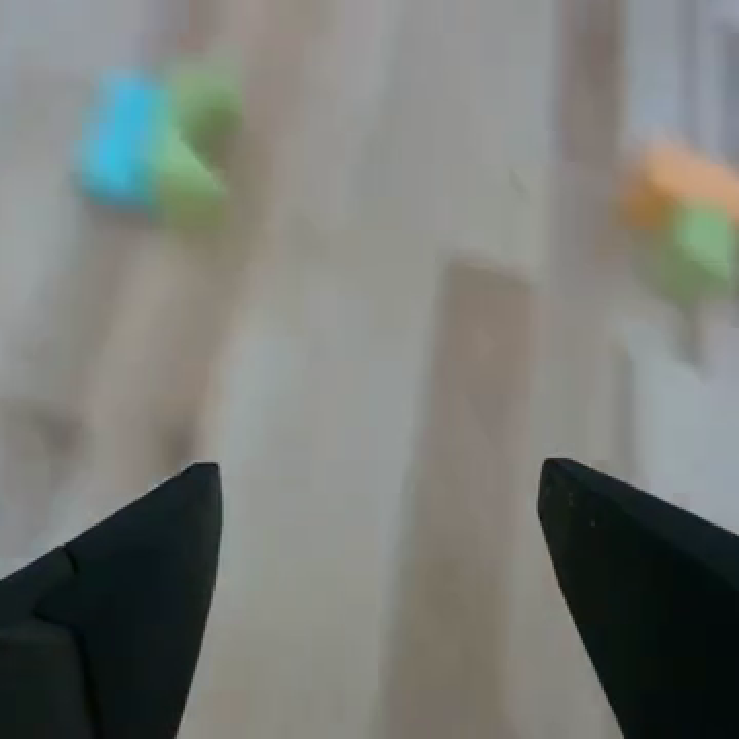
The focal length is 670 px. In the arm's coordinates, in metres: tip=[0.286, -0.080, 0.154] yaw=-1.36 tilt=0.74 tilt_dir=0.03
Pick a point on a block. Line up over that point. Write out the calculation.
Block: pixel (674, 181)
Going straight down, the gripper lands at: (278, 579)
Offset right in the image ~ 0.183 m
Offset up in the image ~ 0.184 m
Image right, in the arm's axes = (cos(yaw), sin(yaw)) = (cos(-1.36), sin(-1.36)) = (0.209, -0.978)
Image up, in the arm's axes = (-sin(yaw), cos(yaw)) = (0.978, 0.209)
Move = offset right * image right + offset up * image up = 0.183 * (0.209, -0.978) + 0.184 * (0.978, 0.209) = (0.218, -0.141) m
New position = tip + move = (0.286, -0.080) + (0.218, -0.141) = (0.504, -0.221) m
Distance to move = sqrt(0.218**2 + (-0.141)**2) = 0.260 m
Already lined up (within 0.02 m)? 0.260 >= 0.02, so no
